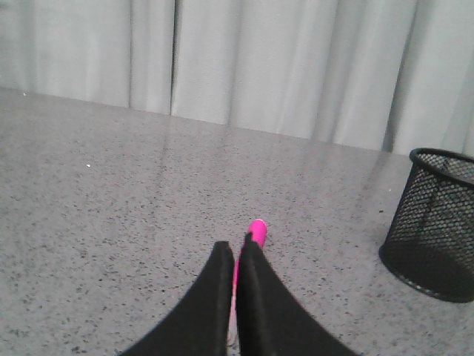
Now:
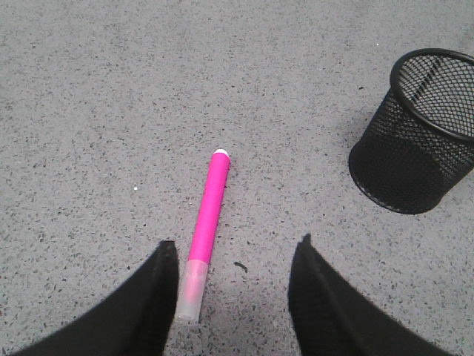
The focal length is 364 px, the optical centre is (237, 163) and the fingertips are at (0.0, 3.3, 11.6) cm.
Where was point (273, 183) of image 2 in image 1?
[308, 256]
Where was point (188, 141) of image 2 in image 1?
[228, 217]
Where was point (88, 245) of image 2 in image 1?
[126, 267]
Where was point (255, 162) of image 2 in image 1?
[290, 239]
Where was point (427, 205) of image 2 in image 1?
[464, 297]
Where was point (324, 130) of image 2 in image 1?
[352, 231]
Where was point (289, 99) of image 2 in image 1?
[318, 207]
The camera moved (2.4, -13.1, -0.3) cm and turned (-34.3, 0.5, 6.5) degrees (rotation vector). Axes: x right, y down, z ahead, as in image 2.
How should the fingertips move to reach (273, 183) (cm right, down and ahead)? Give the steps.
Same point in image 1: (308, 256)
Lens distortion: small
Corrected for the turn = (308, 256) rotated by (34.3, -0.5, -6.5) degrees = (305, 22)
Shift in y = 22 - 183 = -161 px
Pixels from centre = 22 - 163 = -141 px
Depth = (focal length * move down - pixels from centre * move ahead) / shift = (364 * (-13.1) - (-141) * (-0.3)) / (-161) = (-4768.4 - 42.3) / (-161) = -4810.7 / (-161) = 29.9 cm
Right of the camera = (x - centre x) * depth / focal length = (273 - 237) * 29.9 / 364 = 3.0 cm
Down from the camera = (y - centre y) * depth / focal length = (183 - 163) * 29.9 / 364 = 1.6 cm
Offset = (right, down, depth) - fingertips = (3.0, 1.6, 29.9) - (0.0, 3.3, 11.6) = (3.0, -1.7, 18.3) cm
Is that point where the fingertips would close? no
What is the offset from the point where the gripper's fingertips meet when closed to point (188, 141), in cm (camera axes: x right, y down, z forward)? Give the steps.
Same point in image 1: (228, 217)
Lens distortion: small
Corrected for the turn = (228, 217) rotated by (34.3, -0.5, -6.5) degrees = (217, -12)
Shift in y = -12 - 141 = -153 px
Pixels from centre = -12 - 163 = -175 px
Depth = (focal length * move down - pixels from centre * move ahead) / shift = (364 * (-13.1) - (-175) * (-0.3)) / (-153) = (-4768.4 - 52.5) / (-153) = -4820.9 / (-153) = 31.5 cm
Right of the camera = (x - centre x) * depth / focal length = (188 - 237) * 31.5 / 364 = -4.2 cm
Down from the camera = (y - centre y) * depth / focal length = (141 - 163) * 31.5 / 364 = -1.9 cm
Offset = (right, down, depth) - fingertips = (-4.2, -1.9, 31.5) - (0.0, 3.3, 11.6) = (-4.2, -5.2, 19.9) cm
Is that point where the fingertips would close? no
